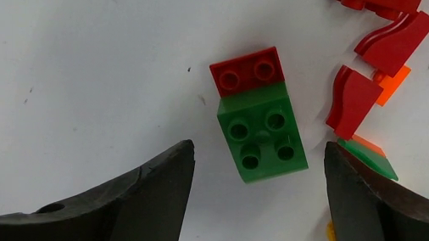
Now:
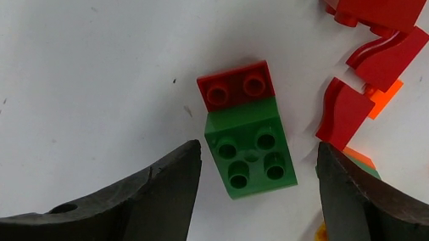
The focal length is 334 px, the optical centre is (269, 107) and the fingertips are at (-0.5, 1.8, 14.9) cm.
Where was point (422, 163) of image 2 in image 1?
out of view
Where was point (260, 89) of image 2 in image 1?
[270, 73]
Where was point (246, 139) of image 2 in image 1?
[257, 120]
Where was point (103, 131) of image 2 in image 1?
[120, 119]
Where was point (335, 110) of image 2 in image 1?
[344, 97]
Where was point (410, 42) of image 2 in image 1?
[416, 27]
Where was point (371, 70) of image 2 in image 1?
[379, 56]
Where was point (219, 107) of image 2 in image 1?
[230, 92]
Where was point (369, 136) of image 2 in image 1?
[378, 123]
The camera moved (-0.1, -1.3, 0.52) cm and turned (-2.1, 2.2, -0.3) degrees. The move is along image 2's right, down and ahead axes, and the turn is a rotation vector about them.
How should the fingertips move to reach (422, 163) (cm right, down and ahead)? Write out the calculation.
Same point in image 1: out of view, so can't triangulate
Estimated depth ≈ 19.8 cm
Right of the camera = (x - centre x) × depth / focal length = (422 - 269) × 19.8 / 334 = 9.1 cm
Down from the camera = (y - centre y) × depth / focal length = (163 - 107) × 19.8 / 334 = 3.3 cm
Offset = (right, down, depth) - fingertips = (9.1, 3.3, 19.8) - (-0.5, 1.8, 14.9) = (9.6, 1.5, 4.9) cm
If I closed now, would that point be between the fingertips? no
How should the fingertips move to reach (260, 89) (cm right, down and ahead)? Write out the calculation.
Same point in image 1: (270, 73)
Lens distortion: small
Corrected for the turn = (270, 73) rotated by (2.1, -2.2, 0.3) degrees = (257, 61)
Parallax in y = 61 - 89 = -28 px
Pixels from centre = 61 - 107 = -46 px
Depth = (focal length × move down - pixels from centre × move ahead) / parallax = (334 × (-1.3) - (-46) × 0.52) / (-28) = (-434.2 - (-23.92)) / (-28) = -410.28 / (-28) = 14.7 cm
Right of the camera = (x - centre x) × depth / focal length = (260 - 269) × 14.7 / 334 = -0.4 cm
Down from the camera = (y - centre y) × depth / focal length = (89 - 107) × 14.7 / 334 = -0.8 cm
Offset = (right, down, depth) - fingertips = (-0.4, -0.8, 14.7) - (-0.5, 1.8, 14.9) = (0.1, -2.6, -0.2) cm
If I closed now, would that point be between the fingertips? no
